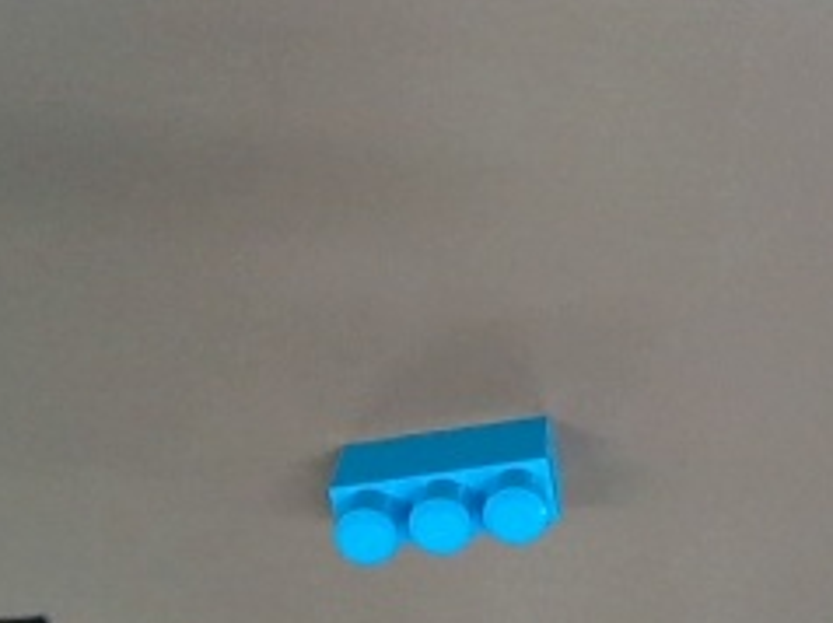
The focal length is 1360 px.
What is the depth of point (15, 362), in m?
0.601
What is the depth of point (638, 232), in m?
0.581
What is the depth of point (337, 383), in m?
0.603
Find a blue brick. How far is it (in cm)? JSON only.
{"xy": [442, 484], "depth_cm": 57.9}
